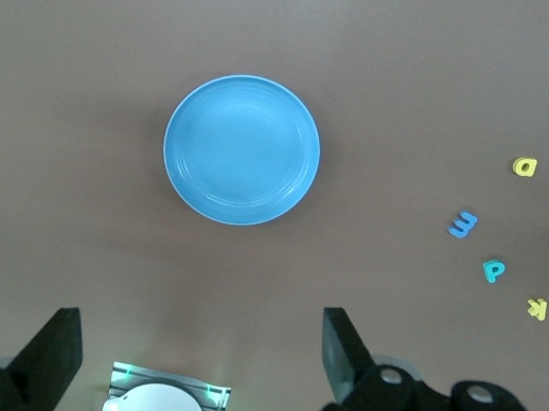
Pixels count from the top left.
To point right at the blue plate @ x=241, y=138, I need to shift 1 inch to the right and 2 inches up.
